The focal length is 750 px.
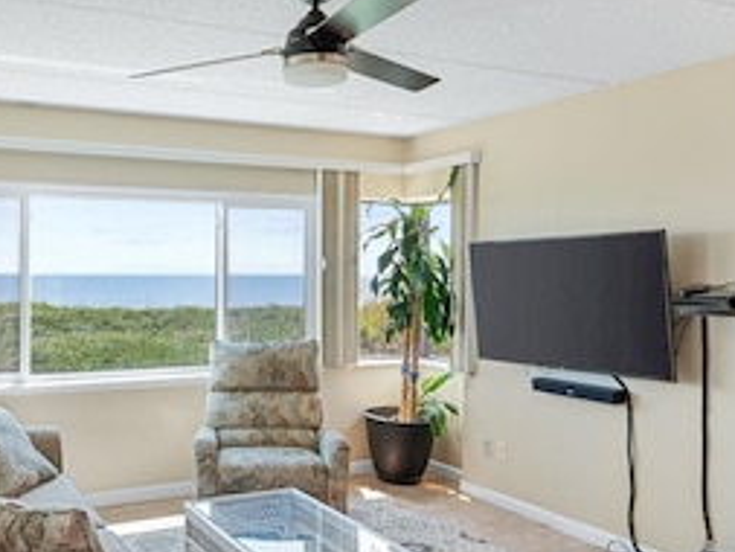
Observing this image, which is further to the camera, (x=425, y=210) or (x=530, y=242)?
(x=425, y=210)

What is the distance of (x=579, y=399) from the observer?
4.51 meters

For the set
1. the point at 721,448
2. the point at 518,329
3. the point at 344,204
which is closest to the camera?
the point at 721,448

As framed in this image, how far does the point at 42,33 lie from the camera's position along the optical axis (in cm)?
302

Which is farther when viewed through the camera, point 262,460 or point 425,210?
point 425,210

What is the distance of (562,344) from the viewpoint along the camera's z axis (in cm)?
437

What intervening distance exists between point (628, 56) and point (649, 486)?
2.12m

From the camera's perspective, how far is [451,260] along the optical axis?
5434mm

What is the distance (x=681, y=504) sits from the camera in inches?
159

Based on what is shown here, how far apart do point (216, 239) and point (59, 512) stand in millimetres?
3427

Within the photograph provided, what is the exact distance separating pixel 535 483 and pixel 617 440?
2.12 ft

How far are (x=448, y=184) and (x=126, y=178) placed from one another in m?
2.20

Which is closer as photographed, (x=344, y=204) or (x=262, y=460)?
(x=262, y=460)

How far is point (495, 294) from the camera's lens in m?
4.81

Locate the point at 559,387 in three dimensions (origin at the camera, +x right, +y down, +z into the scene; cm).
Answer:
(103, 65, 457)

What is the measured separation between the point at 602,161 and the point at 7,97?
3319 millimetres

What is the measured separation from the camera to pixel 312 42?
2579 millimetres

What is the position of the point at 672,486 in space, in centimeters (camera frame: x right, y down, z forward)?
(145, 106, 407)

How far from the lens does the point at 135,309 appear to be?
4.77 m

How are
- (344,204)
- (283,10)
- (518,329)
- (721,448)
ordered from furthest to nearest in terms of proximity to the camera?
1. (344,204)
2. (518,329)
3. (721,448)
4. (283,10)

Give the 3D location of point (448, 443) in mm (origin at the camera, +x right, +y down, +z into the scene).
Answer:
(519, 1194, 5497)

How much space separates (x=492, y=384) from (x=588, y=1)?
8.74 ft

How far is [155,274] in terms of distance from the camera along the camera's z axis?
487 centimetres
